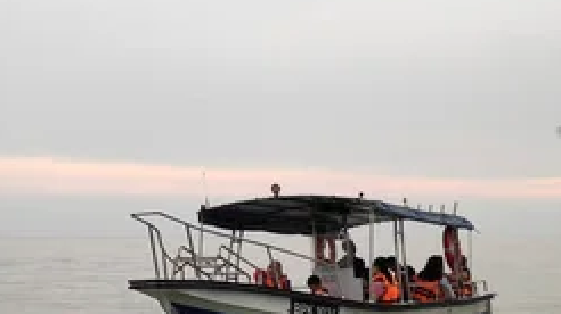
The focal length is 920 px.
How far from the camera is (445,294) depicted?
855 inches

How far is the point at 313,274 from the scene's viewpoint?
18.7 meters

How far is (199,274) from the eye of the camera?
1597cm

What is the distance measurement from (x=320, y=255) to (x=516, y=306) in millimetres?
24082

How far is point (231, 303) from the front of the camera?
15.0m

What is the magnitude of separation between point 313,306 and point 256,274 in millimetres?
2055

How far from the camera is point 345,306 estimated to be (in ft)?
53.3

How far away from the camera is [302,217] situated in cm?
1865

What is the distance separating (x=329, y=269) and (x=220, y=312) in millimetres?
3848

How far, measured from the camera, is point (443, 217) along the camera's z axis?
22163mm

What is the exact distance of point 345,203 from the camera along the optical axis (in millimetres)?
17122

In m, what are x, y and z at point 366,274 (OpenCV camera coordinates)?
(1.70, 2.40, 19.66)

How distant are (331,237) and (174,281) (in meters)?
5.26

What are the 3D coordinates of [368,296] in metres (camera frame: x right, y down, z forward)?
(1.68, 2.77, 19.01)

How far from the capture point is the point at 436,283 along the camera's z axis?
21.7 metres

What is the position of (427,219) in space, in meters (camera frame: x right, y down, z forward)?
(3.13, 1.35, 20.91)
